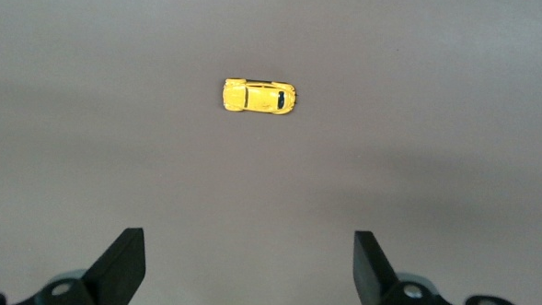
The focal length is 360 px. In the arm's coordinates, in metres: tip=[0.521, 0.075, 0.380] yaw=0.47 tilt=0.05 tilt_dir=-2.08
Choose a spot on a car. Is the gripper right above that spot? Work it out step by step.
Car: at (259, 97)
Where the gripper would land: (276, 113)
Error right in the image: about -0.023 m
Error up in the image: about 0.025 m
Image right, in the arm's axes = (cos(yaw), sin(yaw)) = (cos(0.47), sin(0.47)) = (0.892, 0.453)
Image up, in the arm's axes = (-sin(yaw), cos(yaw)) = (-0.453, 0.892)
Move = error right * image right + error up * image up = -0.023 * (0.892, 0.453) + 0.025 * (-0.453, 0.892) = (-0.032, 0.012) m
Target = tip + move = (0.521, 0.075) + (-0.032, 0.012) = (0.489, 0.087) m
Length of the move = sqrt((-0.032)^2 + 0.012^2) = 0.034 m
Lined up (within 0.02 m)? 0.034 >= 0.02, so no
